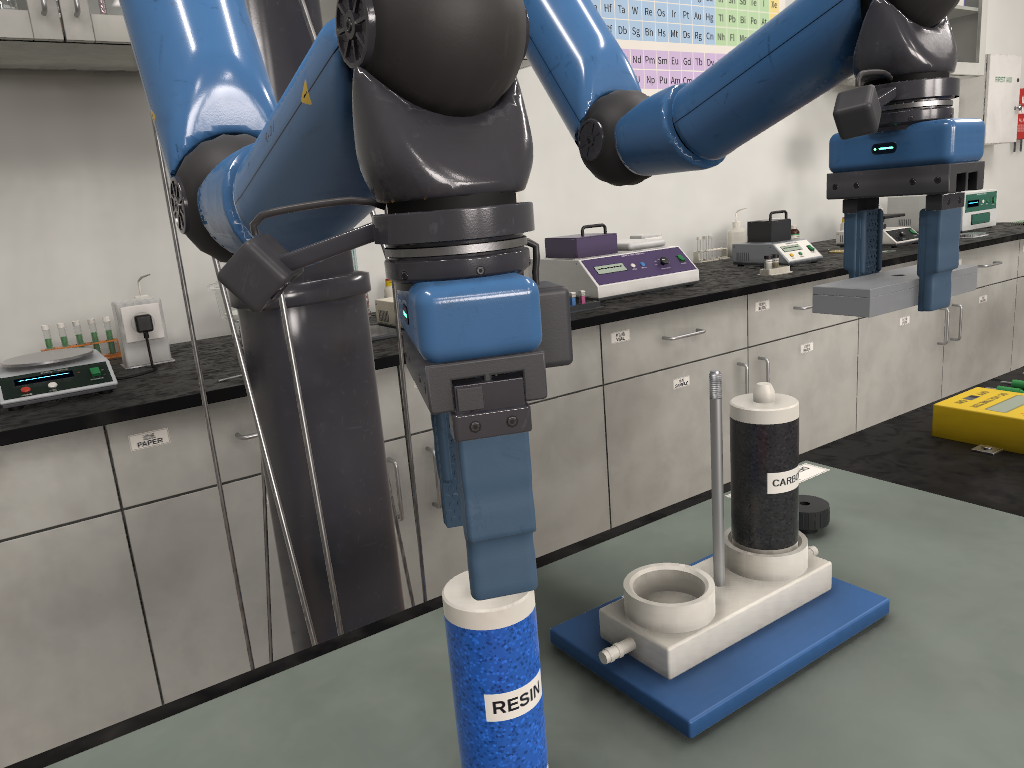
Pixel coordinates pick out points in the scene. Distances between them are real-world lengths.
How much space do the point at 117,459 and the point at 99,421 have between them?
91 millimetres

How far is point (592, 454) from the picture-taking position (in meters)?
2.114

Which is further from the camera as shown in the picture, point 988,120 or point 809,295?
point 988,120

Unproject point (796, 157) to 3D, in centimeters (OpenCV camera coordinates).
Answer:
(130.3, -103.8, 353.2)

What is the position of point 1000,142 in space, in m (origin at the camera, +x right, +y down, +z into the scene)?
(2.704, -1.337, 4.268)

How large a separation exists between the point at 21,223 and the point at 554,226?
5.424 ft

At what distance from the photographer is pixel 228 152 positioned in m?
0.546

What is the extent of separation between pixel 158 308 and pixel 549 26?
1327 millimetres

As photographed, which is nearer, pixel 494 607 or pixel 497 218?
pixel 497 218

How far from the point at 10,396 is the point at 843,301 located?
148.3 cm

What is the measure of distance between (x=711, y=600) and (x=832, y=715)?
0.090 metres

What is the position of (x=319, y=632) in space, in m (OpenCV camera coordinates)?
(-0.262, 0.338, 1.048)

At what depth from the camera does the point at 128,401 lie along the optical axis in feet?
4.774

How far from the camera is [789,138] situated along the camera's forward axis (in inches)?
137.19

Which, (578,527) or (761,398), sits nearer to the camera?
(761,398)

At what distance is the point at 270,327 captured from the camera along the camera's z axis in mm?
950

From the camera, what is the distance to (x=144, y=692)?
1529 millimetres

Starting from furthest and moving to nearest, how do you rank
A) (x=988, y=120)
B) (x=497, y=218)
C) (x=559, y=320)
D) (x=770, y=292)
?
(x=988, y=120) → (x=770, y=292) → (x=559, y=320) → (x=497, y=218)

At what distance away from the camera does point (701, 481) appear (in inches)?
94.06

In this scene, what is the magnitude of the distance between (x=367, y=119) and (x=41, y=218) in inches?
78.41

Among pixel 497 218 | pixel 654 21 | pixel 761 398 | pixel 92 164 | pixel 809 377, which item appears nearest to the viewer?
pixel 497 218

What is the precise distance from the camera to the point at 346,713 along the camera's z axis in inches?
18.95

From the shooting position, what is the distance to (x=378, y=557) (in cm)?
108.9
